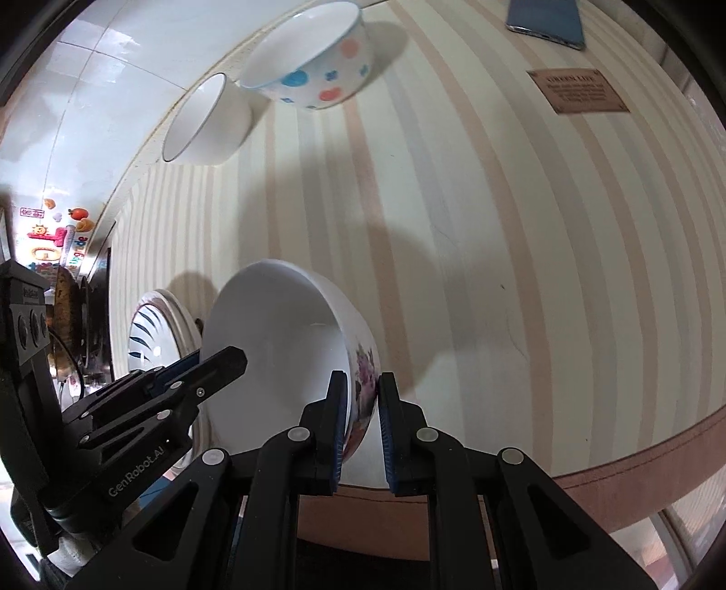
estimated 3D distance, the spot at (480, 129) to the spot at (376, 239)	10 cm
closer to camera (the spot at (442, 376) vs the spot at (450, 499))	the spot at (450, 499)
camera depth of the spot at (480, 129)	14 cm
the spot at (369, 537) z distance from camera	17 cm
